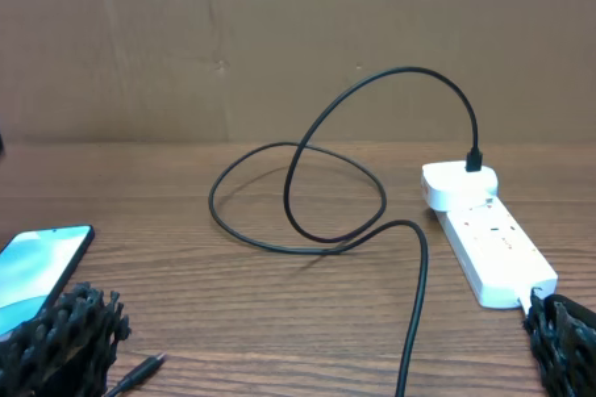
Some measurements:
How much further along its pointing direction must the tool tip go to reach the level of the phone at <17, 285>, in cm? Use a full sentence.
Along where the gripper points, the separation between its tips and the phone at <17, 285> is 21 centimetres.

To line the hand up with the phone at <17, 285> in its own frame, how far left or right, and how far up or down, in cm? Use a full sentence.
The sideways and vertical offset from the gripper's axis to the phone at <17, 285> is 27 centimetres left and 17 centimetres down.

